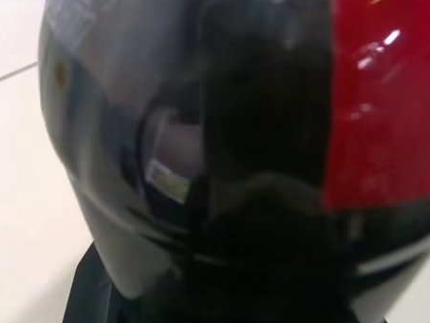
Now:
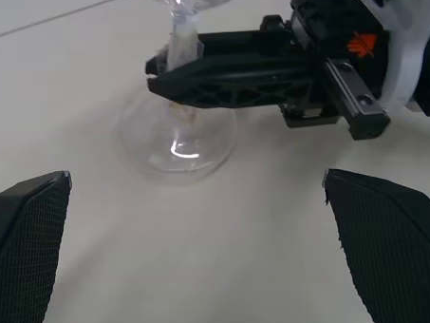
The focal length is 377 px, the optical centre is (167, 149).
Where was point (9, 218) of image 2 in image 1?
on the gripper
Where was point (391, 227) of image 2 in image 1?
on the gripper
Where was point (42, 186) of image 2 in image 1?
on the gripper
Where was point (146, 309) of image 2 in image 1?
out of view
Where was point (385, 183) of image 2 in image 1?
on the gripper
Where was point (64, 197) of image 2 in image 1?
on the gripper
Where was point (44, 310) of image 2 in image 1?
on the gripper
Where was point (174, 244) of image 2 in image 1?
out of view
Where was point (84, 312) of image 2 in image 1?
out of view
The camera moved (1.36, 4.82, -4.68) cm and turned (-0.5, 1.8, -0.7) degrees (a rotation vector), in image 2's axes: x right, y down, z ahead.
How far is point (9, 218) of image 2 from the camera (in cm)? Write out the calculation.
Match in image 1: it moves with the camera, so can't triangulate
Estimated depth ≈ 7.0 cm
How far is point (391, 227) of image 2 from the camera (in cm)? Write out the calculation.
Match in image 1: it moves with the camera, so can't triangulate
Estimated depth ≈ 7.4 cm
